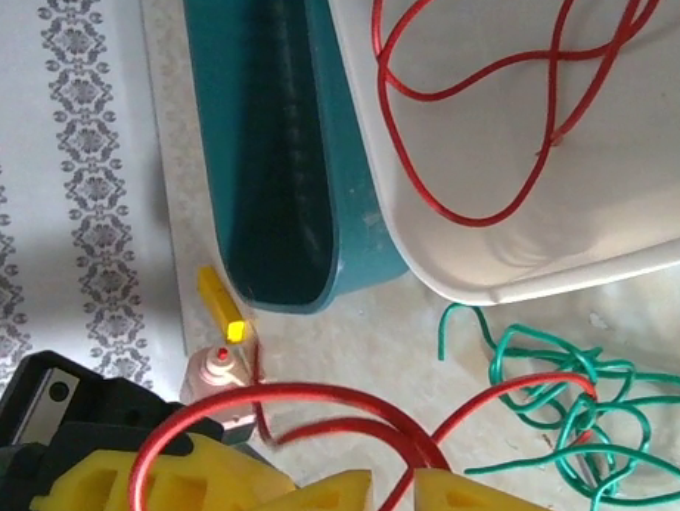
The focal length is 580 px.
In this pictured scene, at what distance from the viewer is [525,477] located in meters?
0.267

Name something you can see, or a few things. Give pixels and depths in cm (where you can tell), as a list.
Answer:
- green cable (596, 418)
- small yellow plug (223, 303): 58.0 cm

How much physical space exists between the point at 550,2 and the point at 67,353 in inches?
28.20

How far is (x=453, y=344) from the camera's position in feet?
0.988

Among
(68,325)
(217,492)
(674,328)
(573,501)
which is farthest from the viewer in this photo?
(68,325)

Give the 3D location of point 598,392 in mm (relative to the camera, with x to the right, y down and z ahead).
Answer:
(105, 55, 225)

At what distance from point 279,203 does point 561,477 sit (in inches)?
9.89

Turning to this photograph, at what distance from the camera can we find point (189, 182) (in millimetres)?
650

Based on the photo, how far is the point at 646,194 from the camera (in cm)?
19.5

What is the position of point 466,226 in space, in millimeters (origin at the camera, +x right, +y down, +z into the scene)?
(49, -11, 222)

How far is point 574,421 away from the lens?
0.744ft

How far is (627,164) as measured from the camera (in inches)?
7.89

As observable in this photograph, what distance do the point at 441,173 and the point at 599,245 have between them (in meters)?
0.068

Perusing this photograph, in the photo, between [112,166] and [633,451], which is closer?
[633,451]

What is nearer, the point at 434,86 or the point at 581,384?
the point at 581,384

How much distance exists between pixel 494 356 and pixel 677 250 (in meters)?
0.147

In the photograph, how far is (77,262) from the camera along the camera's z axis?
75.4 centimetres

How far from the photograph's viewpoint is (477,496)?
77 mm
